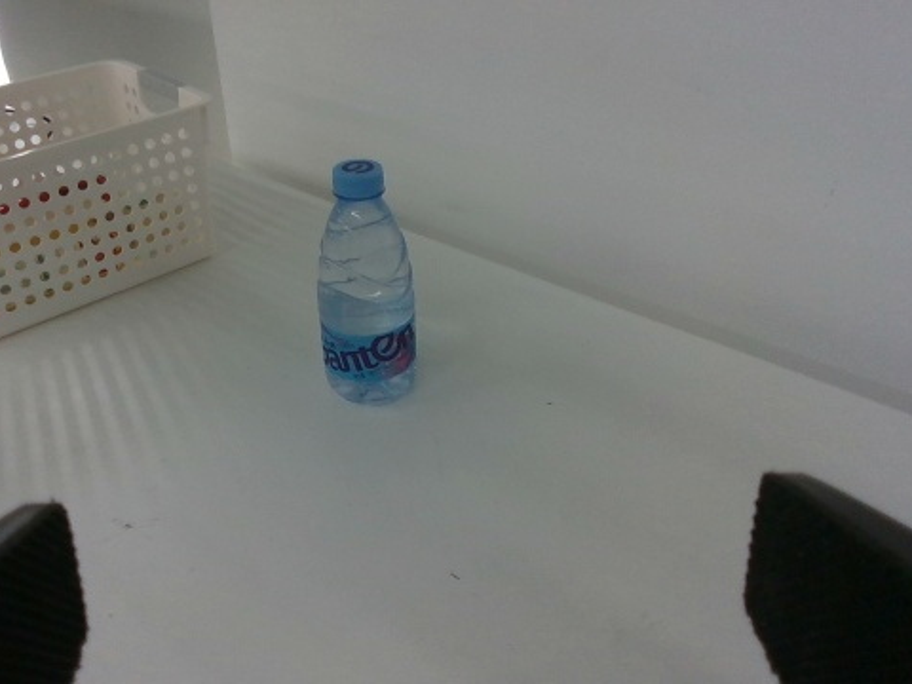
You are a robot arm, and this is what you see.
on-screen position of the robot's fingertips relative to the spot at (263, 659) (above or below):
Above
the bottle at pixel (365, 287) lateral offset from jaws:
Left: 0.017m
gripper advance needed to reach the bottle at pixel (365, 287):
0.423m
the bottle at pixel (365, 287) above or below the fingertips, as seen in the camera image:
Above
